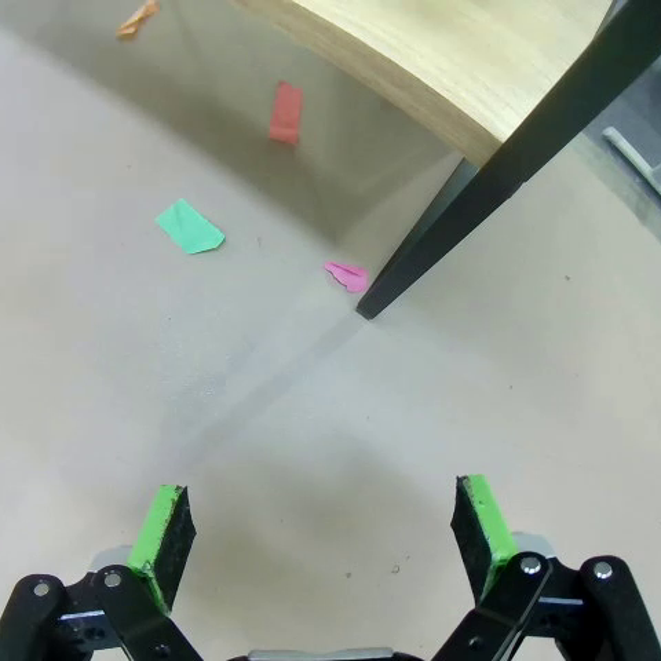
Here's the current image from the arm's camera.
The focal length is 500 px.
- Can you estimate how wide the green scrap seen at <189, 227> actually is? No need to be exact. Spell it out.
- Two centimetres
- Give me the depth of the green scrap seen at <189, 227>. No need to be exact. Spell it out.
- Twenty-seven centimetres
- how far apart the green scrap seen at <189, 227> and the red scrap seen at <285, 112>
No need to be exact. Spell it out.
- Ten centimetres
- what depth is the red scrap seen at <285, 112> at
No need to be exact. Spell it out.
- Twenty-nine centimetres
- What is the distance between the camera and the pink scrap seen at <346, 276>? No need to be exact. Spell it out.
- Twenty-seven centimetres
